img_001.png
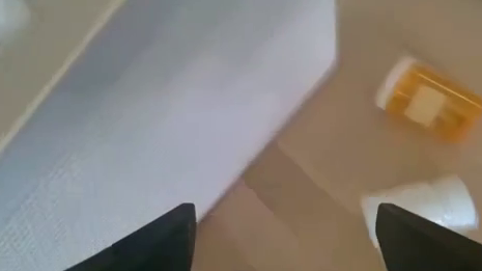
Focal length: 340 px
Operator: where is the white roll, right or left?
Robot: right
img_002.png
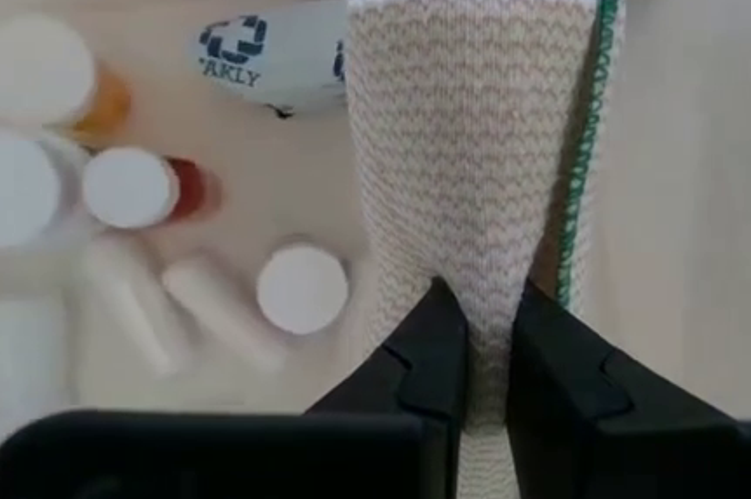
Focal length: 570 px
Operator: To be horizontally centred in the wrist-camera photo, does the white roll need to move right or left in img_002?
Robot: right
